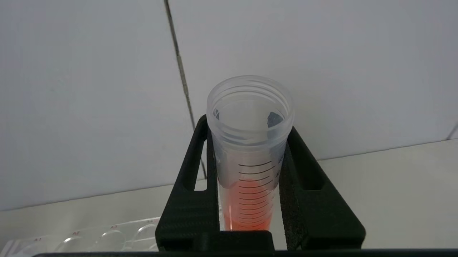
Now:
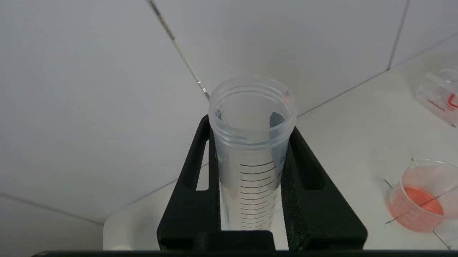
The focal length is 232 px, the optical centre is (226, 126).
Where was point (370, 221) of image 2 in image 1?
out of view
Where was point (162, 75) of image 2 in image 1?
out of view
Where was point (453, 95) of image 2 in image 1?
out of view
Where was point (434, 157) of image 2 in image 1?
out of view
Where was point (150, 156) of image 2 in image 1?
[52, 135]
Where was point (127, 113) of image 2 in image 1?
[18, 29]
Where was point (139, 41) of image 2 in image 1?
out of view
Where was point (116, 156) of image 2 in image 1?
out of view
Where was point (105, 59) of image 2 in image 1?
out of view
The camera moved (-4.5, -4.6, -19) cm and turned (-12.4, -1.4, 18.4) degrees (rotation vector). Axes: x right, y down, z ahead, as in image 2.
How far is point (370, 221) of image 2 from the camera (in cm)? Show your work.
In image 1: out of view, so can't triangulate
Depth ≈ 40.1 cm
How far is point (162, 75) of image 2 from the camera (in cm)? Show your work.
In image 1: out of view, so can't triangulate
Depth ≈ 35.7 cm
